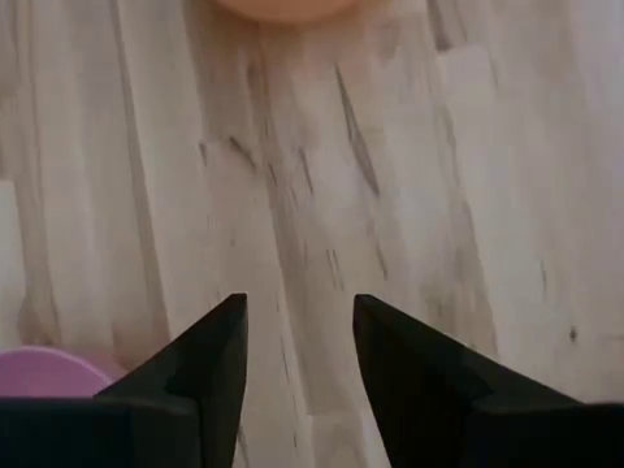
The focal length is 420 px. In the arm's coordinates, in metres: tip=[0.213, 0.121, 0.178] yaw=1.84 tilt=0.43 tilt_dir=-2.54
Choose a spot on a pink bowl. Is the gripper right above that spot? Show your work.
Pink bowl: pixel (29, 371)
Where the gripper would land: (316, 276)
Gap right in the image ~ -0.174 m
Gap up in the image ~ -0.058 m
Image right, in the arm's axes = (cos(yaw), sin(yaw)) = (cos(1.84), sin(1.84)) = (-0.266, 0.964)
Image up, in the arm's axes = (-sin(yaw), cos(yaw)) = (-0.964, -0.266)
Move = gap right * image right + gap up * image up = -0.174 * (-0.266, 0.964) + (-0.058) * (-0.964, -0.266) = (0.102, -0.152) m
New position = tip + move = (0.213, 0.121) + (0.102, -0.152) = (0.315, -0.031) m
Distance to move = sqrt(0.102**2 + (-0.152)**2) = 0.183 m
Lined up (within 0.02 m)? 0.183 >= 0.02, so no
